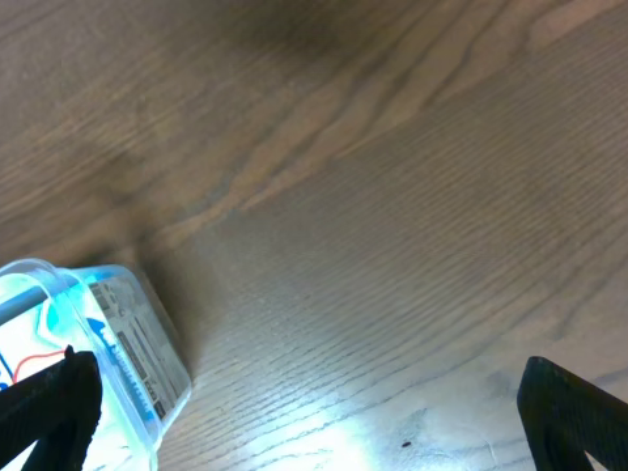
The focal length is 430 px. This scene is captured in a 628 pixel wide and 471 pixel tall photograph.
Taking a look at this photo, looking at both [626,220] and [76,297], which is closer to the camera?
[76,297]

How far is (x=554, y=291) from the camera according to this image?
0.287 metres

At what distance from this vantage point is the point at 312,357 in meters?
0.298

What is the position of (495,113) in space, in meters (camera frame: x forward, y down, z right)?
(0.285, -0.082, 0.122)

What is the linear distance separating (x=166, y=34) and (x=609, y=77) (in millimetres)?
302

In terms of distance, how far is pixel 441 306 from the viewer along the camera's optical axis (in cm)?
29.2

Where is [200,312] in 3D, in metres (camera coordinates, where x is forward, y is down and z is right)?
(0.301, 0.055, -0.080)

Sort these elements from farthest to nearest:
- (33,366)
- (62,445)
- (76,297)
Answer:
(33,366)
(76,297)
(62,445)

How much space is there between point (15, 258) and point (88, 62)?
0.501ft

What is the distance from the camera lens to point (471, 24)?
284 mm

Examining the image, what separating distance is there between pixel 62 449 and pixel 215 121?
247mm

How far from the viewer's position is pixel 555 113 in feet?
0.930

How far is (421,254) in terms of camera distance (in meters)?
0.291

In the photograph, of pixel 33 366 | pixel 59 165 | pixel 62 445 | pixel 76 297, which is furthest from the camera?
pixel 59 165

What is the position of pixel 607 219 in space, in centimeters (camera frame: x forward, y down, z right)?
(28.4, -1.1, 19.7)

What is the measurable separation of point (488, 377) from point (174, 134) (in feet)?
0.906

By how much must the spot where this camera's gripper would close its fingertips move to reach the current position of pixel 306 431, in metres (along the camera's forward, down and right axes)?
(0.204, 0.104, -0.004)

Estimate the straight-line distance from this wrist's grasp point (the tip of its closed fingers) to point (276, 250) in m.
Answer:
0.205

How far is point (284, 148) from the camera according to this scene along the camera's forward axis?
294mm

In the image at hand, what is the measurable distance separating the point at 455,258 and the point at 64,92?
0.301 meters

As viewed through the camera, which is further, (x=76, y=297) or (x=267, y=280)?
(x=267, y=280)

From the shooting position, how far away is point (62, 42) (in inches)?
11.83

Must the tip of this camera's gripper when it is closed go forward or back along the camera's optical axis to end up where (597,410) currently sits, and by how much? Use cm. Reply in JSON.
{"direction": "back", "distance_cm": 2.3}

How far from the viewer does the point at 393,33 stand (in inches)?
11.32

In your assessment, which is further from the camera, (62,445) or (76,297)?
(76,297)

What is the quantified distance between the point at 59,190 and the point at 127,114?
7.5 centimetres

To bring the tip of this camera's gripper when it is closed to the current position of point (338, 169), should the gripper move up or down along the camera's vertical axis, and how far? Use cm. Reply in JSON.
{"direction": "up", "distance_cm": 8.0}
